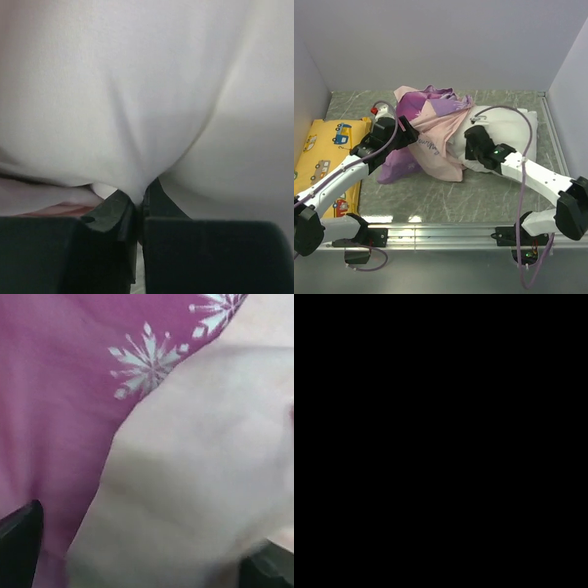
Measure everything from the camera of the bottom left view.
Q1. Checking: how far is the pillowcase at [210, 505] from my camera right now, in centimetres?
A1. 11.6

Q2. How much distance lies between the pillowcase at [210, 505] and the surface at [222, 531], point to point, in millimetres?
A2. 9

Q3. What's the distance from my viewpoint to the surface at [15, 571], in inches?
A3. 4.6

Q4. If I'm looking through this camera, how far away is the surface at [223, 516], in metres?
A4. 0.116

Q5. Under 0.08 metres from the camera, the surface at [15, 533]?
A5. No.

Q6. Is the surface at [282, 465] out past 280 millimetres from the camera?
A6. No.

